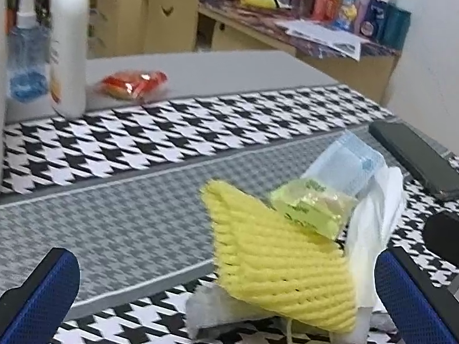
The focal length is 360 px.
Would the green crinkly packet at pixel <311, 205> need a longer hook than the blue spray bottle at pixel <25, 57> to pull it in to the camera? -> no
If a sensor reports each object's distance from the lens in meters, which reading would be higher, the blue spray bottle at pixel <25, 57> or the green crinkly packet at pixel <311, 205>? -> the blue spray bottle
Suppose the green crinkly packet at pixel <311, 205> leans over sideways onto the blue spray bottle at pixel <25, 57>. Which side of the green crinkly packet at pixel <311, 205> should be propped, right or left, camera's view? -> left
